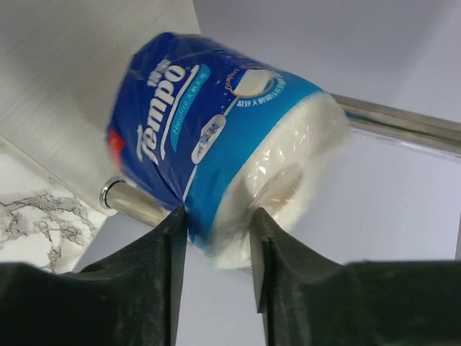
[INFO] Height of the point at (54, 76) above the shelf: 0.0 centimetres.
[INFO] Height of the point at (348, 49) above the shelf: 13.7 centimetres.
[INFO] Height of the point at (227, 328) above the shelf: 11.8 centimetres.
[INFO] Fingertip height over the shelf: 12.1 centimetres.
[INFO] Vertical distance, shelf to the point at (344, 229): 19.8 centimetres.
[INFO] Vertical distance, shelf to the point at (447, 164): 28.6 centimetres.
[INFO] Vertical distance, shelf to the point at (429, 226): 28.2 centimetres.
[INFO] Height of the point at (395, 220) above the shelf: 24.7 centimetres.
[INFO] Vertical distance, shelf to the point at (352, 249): 21.2 centimetres.
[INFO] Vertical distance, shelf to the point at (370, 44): 15.6 centimetres.
